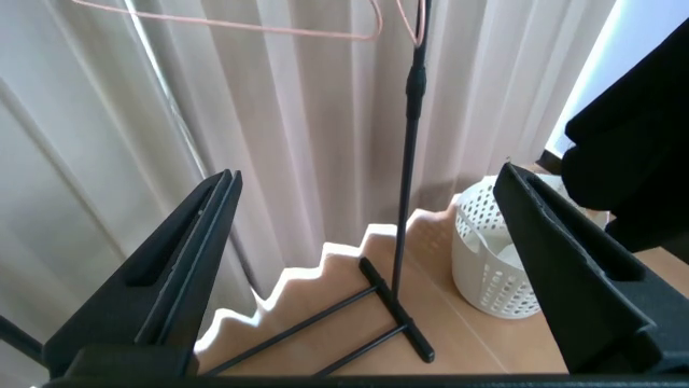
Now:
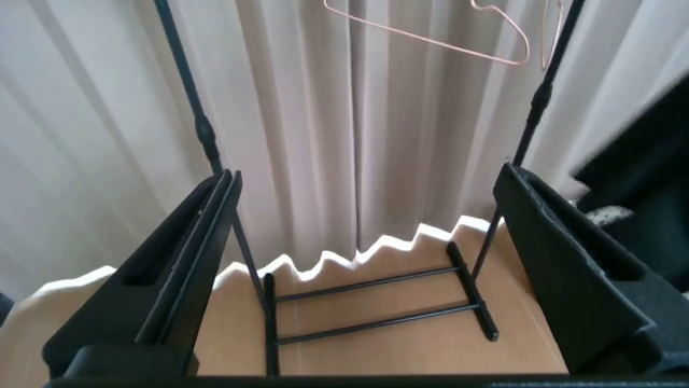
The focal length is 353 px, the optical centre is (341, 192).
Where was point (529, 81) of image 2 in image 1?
[400, 68]
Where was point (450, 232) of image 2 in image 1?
[360, 245]
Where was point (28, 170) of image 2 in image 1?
out of view
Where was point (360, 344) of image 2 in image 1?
out of view
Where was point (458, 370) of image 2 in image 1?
out of view
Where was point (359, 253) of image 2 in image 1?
[262, 301]
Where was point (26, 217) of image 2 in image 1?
out of view
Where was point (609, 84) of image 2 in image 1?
[481, 59]
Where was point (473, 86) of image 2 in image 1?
[340, 84]
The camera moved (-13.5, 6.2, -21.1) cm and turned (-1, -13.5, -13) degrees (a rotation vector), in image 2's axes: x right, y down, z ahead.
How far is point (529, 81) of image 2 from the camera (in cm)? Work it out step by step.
Same point in image 1: (400, 68)
Lens distortion: small
Without the rotation = (400, 68) rotated by (1, 13.5, 13) degrees = (521, 79)
Shift in x = 521 − 529 = -8 px, too small to triangulate
Depth by eye ≈ 107.6 cm
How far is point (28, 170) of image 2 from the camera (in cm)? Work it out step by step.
Same point in image 1: out of view, so can't triangulate
Depth by eye ≈ 100.9 cm
